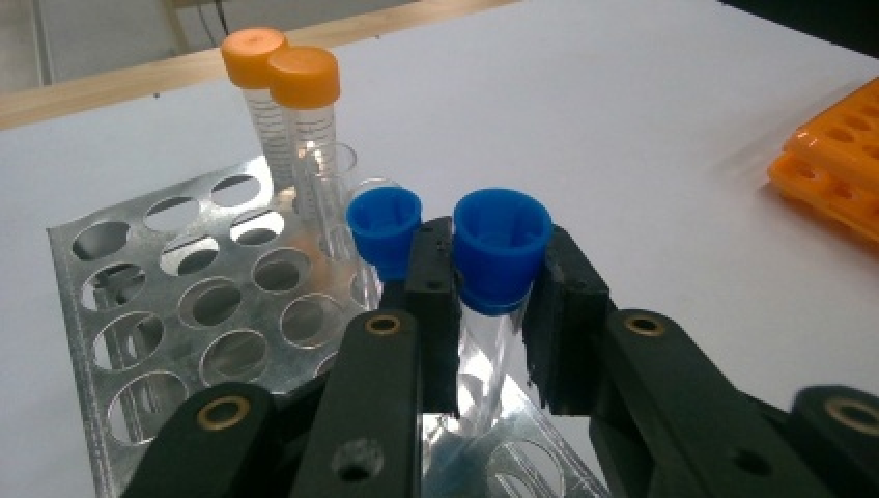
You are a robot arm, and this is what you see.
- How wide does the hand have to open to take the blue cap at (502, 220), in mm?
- 17 mm.
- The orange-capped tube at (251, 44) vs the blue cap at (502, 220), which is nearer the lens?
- The blue cap.
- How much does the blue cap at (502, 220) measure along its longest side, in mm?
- 26 mm.
